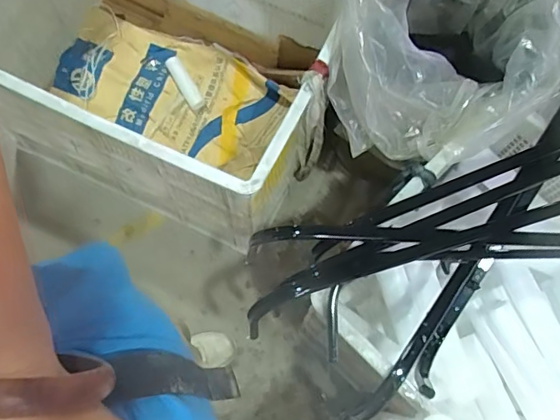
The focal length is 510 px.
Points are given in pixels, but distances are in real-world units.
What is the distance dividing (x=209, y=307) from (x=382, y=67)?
73.5 cm

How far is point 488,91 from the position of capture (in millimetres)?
997

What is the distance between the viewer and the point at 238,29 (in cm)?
147.0

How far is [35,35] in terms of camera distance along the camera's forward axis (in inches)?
49.67

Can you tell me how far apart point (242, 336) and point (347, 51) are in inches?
30.11

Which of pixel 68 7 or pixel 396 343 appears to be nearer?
pixel 396 343

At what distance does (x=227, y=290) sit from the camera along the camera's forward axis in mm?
1322

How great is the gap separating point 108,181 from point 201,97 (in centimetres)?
37.0

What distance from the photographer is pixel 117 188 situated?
143.7 centimetres

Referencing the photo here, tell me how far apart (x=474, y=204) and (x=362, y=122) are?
28.0cm

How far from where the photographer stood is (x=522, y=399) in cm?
95.7

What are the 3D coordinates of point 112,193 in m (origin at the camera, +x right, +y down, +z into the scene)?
(-0.475, -0.046, 1.449)

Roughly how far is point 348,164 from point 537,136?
592 millimetres

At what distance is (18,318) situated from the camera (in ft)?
0.701

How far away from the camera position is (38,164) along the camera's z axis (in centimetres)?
149.3

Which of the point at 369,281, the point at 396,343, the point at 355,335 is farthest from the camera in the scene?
the point at 369,281

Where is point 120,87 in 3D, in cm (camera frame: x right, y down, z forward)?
(-47.5, -36.6, 151.9)

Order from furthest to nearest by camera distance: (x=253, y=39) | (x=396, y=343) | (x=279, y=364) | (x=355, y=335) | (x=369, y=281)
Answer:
1. (x=253, y=39)
2. (x=279, y=364)
3. (x=369, y=281)
4. (x=396, y=343)
5. (x=355, y=335)

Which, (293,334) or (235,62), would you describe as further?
(235,62)

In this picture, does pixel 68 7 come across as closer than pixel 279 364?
No

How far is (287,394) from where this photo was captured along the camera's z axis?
4.143ft

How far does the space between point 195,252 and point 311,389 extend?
463mm

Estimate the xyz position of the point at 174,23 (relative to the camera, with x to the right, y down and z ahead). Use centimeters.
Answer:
(-32.3, -57.0, 156.2)
